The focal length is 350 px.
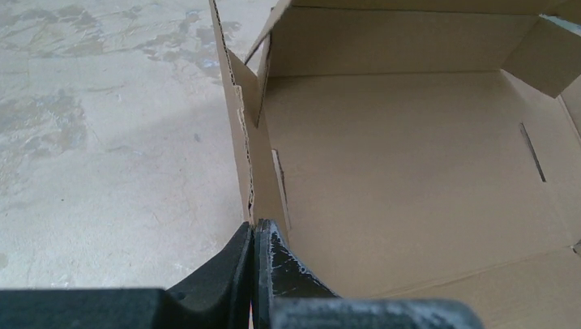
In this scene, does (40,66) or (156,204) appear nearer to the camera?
(156,204)

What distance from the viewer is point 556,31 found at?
29.6 centimetres

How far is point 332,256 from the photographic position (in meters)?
0.25

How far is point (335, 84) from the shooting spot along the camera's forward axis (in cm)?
28.6

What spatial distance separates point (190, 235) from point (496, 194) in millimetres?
261

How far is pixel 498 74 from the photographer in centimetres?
34.4

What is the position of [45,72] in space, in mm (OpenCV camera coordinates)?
(-248, -93, 342)

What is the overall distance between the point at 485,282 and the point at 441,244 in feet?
0.15

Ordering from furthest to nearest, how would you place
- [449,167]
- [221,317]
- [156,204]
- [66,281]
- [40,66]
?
[40,66] → [449,167] → [156,204] → [66,281] → [221,317]

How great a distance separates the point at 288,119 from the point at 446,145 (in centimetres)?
14.2

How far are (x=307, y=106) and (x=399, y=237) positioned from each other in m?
0.12

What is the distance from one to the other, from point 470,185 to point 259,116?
0.19 metres

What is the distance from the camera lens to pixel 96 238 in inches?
9.95

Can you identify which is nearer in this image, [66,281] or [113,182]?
[66,281]

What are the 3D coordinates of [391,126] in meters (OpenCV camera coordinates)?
(0.084, -0.032, 0.292)

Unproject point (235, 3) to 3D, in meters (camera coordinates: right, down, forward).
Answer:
(-0.074, -0.216, 0.466)

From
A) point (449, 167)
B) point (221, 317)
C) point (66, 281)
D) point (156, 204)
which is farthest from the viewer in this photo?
point (449, 167)

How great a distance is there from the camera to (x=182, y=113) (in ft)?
1.11

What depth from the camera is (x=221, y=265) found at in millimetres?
97

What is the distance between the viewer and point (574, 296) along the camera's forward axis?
28.3 cm

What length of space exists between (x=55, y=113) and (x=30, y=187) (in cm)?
8.1

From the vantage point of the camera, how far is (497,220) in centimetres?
29.9
